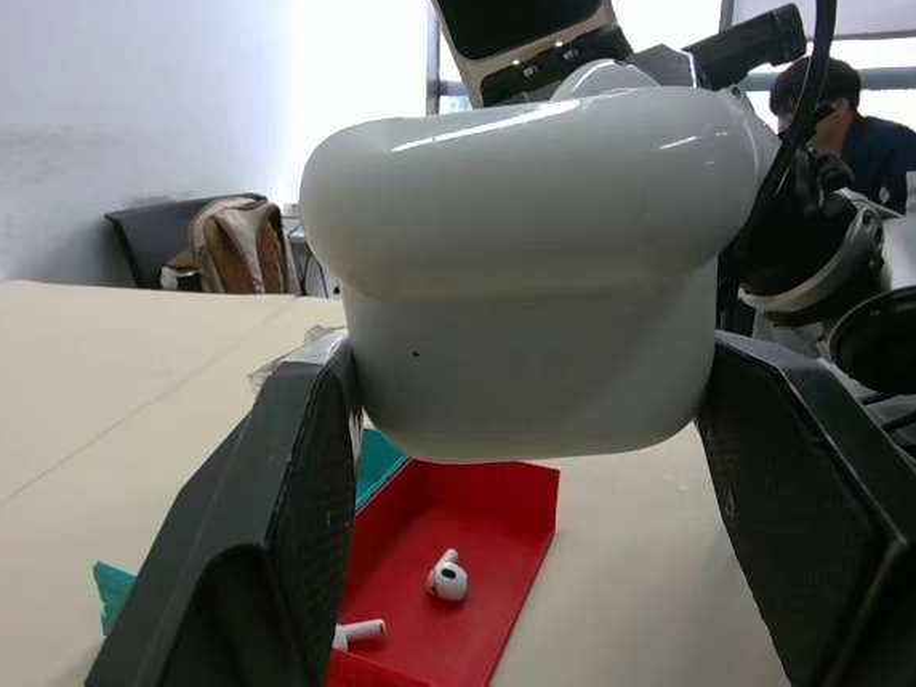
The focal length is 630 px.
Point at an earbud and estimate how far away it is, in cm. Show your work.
Pixel: (449, 582)
Endpoints: (446, 551), (446, 601)
Span in pixels = 601 - 551 = 50 px
Real span ≈ 2.1 cm
Depth = focal length * real span / span in pixels = 630 * 2.1 / 50 = 26.5 cm
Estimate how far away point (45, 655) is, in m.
0.257
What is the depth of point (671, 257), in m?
0.074
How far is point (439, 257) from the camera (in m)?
0.076
